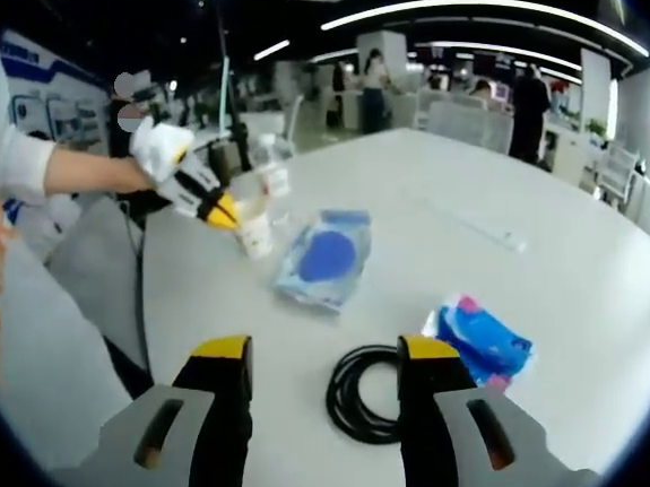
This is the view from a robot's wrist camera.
longest extent of the paper cup seen at 254,229 (centimetres):
9.9
true width of the paper cup seen at 254,229 (centimetres):
5.8
sensor-to-paper cup seen at 254,229 distance (centimetres):
35.8
